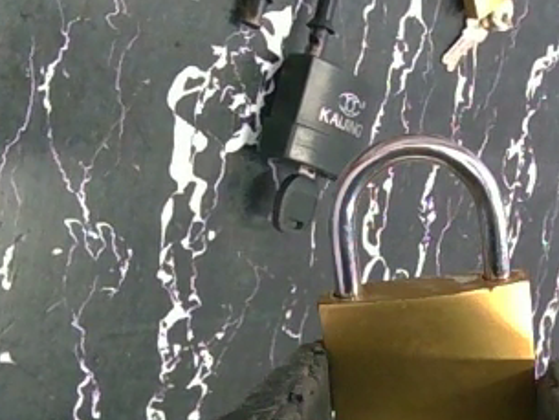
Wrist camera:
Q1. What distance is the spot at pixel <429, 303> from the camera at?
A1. ~13.1 cm.

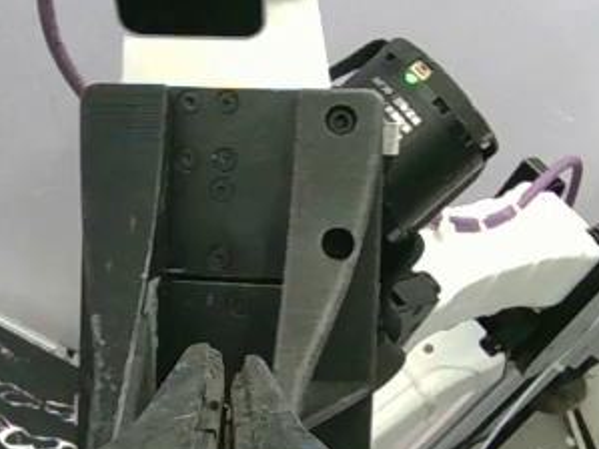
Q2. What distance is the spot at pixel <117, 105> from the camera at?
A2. ~21.7 cm.

